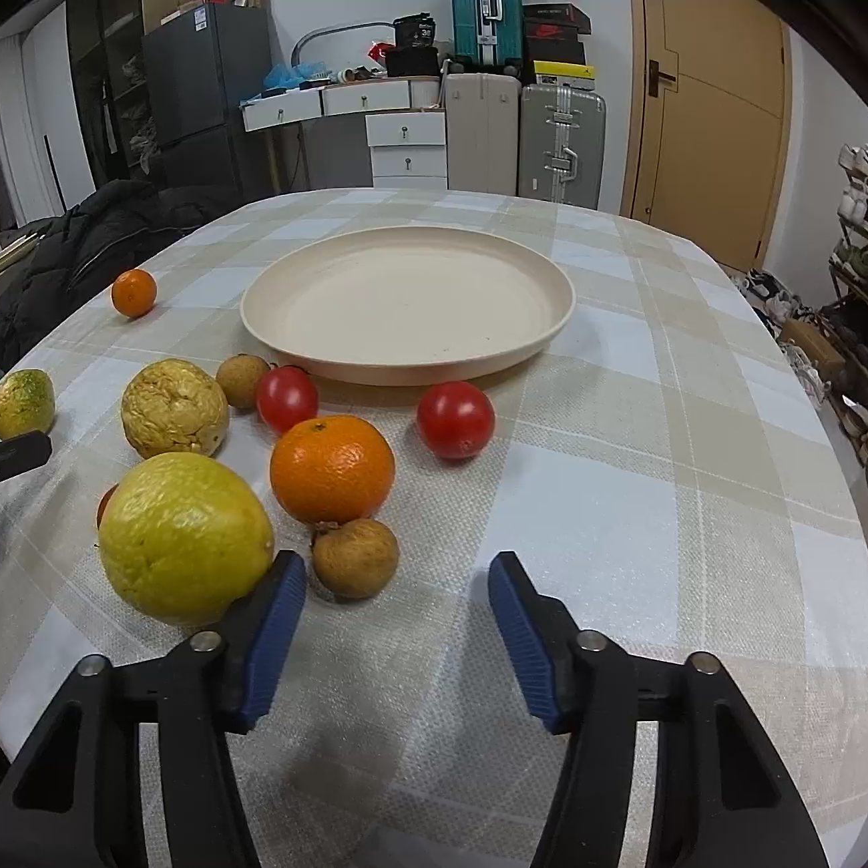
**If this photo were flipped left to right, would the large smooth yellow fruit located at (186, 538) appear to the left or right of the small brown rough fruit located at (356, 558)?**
Right.

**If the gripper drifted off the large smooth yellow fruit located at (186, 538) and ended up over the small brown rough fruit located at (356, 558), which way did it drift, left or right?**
Right.

